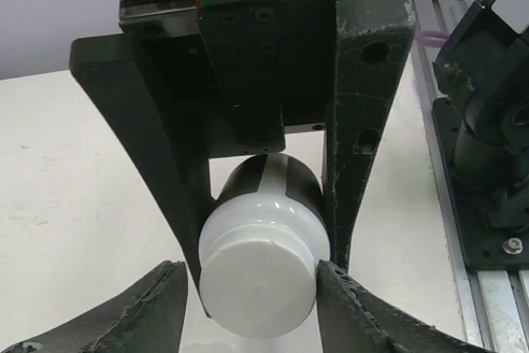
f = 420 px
- sideways alignment to the cap: right: 3 millimetres
